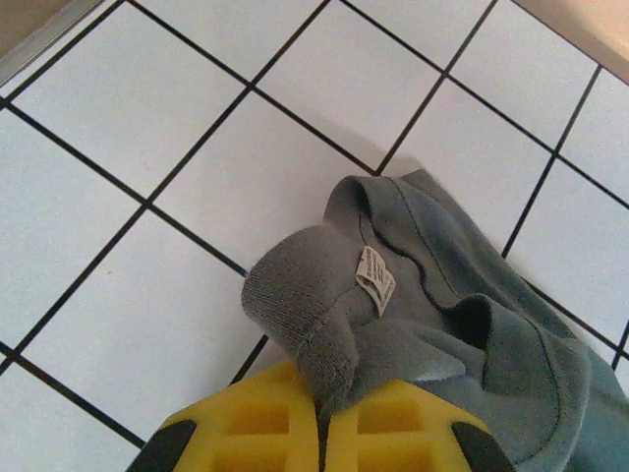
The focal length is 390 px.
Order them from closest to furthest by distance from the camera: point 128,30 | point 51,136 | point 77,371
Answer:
point 77,371 → point 51,136 → point 128,30

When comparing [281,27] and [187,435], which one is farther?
[281,27]

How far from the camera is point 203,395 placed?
0.672 ft

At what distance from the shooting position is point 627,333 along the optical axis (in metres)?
0.258

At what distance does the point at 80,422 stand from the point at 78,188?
4.86 inches

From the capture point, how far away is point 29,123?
220mm

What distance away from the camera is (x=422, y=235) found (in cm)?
23.1

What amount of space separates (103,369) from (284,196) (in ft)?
0.445

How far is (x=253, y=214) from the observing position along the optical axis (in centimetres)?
23.1

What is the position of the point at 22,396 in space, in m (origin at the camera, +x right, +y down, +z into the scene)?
(-0.143, 0.078, 0.190)

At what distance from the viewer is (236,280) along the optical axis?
0.221 meters

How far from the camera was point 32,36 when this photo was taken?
23.3 centimetres

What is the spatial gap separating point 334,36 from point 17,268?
242mm

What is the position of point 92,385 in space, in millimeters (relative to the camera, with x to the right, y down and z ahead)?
(-112, 75, 196)

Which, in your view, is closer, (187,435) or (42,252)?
(187,435)

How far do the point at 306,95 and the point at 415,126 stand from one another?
77 millimetres

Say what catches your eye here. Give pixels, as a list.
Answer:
- ribbed collar (296, 300)
- small white label (373, 280)

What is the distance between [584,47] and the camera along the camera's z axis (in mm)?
310
